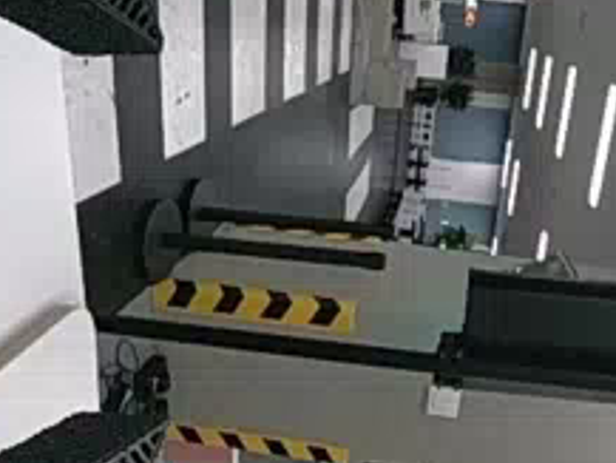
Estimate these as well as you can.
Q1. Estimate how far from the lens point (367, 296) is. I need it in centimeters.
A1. 245 centimeters.

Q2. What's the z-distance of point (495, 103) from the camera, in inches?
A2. 493 inches.

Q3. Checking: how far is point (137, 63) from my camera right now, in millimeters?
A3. 2192 millimeters.

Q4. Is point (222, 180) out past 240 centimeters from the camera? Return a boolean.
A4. True

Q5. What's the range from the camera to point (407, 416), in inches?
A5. 95 inches.

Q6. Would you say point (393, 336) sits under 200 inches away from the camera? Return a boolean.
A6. True

